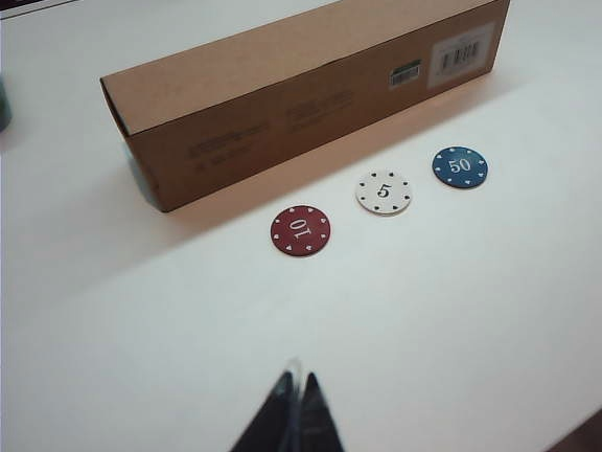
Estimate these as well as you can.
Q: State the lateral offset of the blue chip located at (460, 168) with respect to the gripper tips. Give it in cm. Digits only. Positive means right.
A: 8.9
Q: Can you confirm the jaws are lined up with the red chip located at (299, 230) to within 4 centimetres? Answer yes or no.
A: no
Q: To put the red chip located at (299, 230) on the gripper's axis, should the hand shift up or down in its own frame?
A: down
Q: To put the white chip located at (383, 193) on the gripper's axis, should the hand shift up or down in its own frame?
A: down
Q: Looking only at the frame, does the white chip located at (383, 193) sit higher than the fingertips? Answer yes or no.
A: yes
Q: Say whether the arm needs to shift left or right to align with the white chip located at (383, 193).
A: right
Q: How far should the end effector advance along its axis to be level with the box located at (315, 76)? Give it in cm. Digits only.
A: 24.1
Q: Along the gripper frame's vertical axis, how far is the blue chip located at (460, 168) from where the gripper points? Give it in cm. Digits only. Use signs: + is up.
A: -6.2
